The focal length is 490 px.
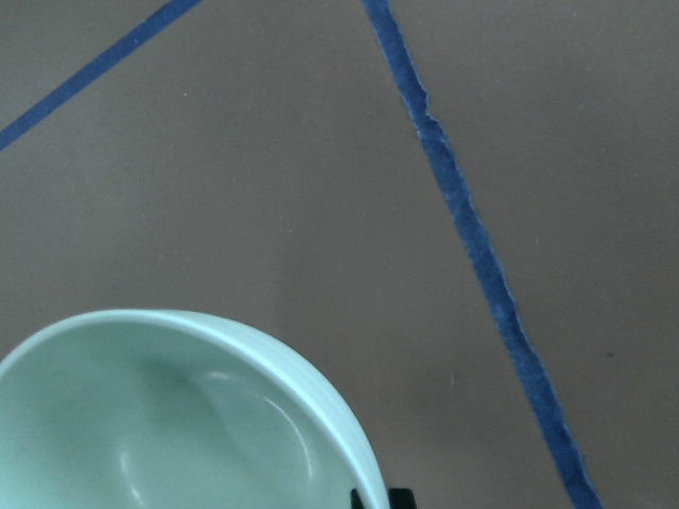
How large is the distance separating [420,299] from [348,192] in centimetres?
5.3

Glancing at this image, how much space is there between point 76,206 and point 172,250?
6.8 cm

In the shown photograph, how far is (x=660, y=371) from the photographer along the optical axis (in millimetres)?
167

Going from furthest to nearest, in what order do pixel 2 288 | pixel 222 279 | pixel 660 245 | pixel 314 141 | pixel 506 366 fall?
pixel 2 288, pixel 222 279, pixel 314 141, pixel 506 366, pixel 660 245

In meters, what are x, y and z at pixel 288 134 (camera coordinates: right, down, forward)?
(-0.023, -0.052, 0.215)

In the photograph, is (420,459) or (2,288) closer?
(420,459)

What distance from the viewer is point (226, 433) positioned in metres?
0.202

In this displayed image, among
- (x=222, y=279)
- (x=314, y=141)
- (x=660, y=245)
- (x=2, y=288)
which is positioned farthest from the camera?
(x=2, y=288)

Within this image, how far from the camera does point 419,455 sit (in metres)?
0.200

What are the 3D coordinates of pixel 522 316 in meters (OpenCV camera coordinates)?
(0.068, 0.024, 0.183)

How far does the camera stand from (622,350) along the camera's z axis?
0.171m

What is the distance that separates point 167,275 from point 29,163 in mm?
114

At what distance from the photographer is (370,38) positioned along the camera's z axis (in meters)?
0.199

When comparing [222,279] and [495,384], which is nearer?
[495,384]

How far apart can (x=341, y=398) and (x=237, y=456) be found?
0.159 ft

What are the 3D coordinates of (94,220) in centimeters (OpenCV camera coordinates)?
(-13.0, -1.7, 26.0)

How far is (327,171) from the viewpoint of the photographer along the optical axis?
0.685ft

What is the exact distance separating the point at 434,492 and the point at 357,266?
0.097 m

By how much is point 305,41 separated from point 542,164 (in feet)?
0.363

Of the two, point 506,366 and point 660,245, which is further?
point 506,366

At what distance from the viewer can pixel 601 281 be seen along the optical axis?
172 millimetres

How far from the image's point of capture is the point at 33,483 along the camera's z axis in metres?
0.178

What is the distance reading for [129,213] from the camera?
9.86 inches
